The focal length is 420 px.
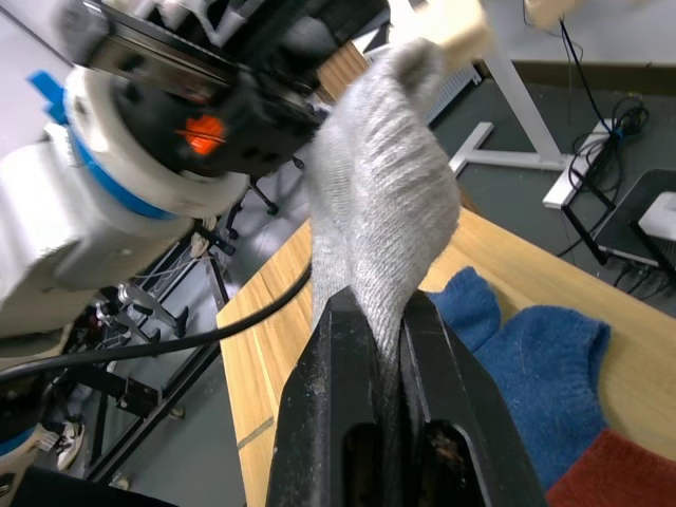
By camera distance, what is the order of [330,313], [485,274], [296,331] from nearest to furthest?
[330,313]
[485,274]
[296,331]

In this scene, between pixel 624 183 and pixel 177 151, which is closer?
pixel 177 151

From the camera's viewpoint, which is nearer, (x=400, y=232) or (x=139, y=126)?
(x=400, y=232)

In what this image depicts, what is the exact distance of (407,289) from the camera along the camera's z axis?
0.076 metres

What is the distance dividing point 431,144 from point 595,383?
0.202 meters

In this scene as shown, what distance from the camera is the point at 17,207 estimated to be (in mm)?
143

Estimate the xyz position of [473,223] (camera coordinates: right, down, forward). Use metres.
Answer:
(0.116, -0.024, 0.356)

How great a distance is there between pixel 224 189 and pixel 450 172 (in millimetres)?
95

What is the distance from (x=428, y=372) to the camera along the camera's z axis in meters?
0.063

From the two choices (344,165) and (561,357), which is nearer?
(344,165)

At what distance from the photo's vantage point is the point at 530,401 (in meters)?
0.228

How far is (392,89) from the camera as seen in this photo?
0.269 ft

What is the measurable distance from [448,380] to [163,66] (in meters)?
0.089

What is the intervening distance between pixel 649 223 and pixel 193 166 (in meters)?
0.943

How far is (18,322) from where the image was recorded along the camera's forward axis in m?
0.166

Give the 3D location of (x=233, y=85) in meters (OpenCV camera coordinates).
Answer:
(-0.027, -0.043, 0.108)

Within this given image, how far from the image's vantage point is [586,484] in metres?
0.188

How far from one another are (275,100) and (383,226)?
57 millimetres

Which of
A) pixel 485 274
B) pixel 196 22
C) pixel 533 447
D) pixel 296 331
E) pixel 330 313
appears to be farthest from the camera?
pixel 296 331

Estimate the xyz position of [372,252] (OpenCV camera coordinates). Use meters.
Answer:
(0.006, 0.000, 0.076)

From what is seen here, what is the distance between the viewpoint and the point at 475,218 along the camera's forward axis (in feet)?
1.171

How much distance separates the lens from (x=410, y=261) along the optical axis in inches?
3.02

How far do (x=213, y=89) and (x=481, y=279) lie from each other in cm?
23.0
